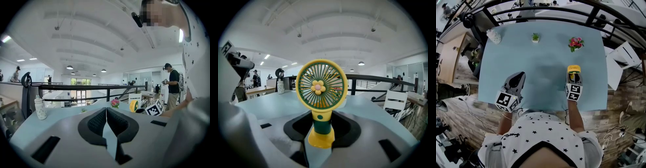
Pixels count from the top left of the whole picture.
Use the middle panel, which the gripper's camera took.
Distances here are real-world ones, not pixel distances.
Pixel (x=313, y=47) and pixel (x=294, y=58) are 5.5 feet apart.
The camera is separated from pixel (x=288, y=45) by 7.2 feet.
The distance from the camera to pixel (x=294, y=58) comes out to 9.7 feet.
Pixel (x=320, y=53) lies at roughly 13.4 feet from the camera.
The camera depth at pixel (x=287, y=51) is 7.5 feet.
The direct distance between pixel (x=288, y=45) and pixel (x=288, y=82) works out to 10.2 feet.
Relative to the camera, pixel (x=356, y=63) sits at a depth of 15.9 feet.
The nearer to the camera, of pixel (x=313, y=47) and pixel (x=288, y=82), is pixel (x=288, y=82).
